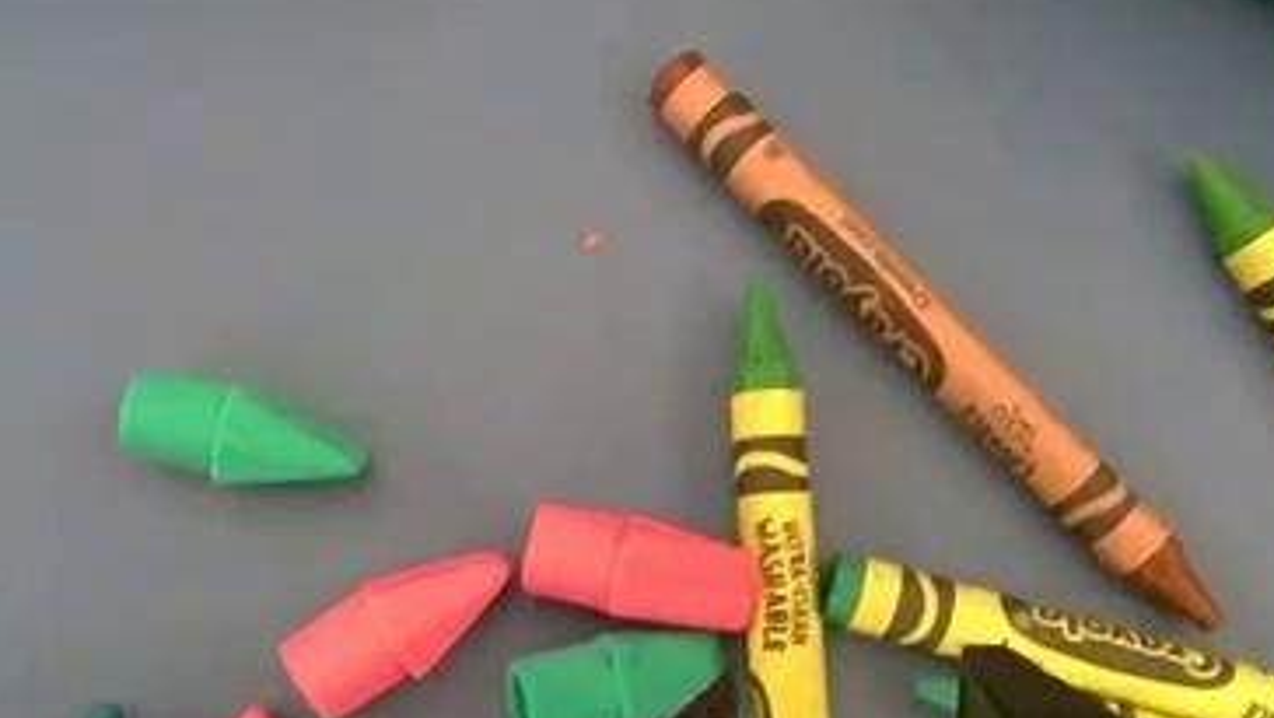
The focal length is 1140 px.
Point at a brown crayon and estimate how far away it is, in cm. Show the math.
Pixel: (750, 155)
Endpoints: (663, 67), (1210, 625)
Span in pixels = √((1210 − 663)² + (625 − 67)²) = 781 px
True span ≈ 9.3 cm
Depth = focal length × true span / span in pixels = 1140 × 9.3 / 781 = 13.6 cm
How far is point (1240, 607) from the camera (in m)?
0.142
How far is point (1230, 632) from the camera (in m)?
0.141
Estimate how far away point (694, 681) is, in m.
0.127
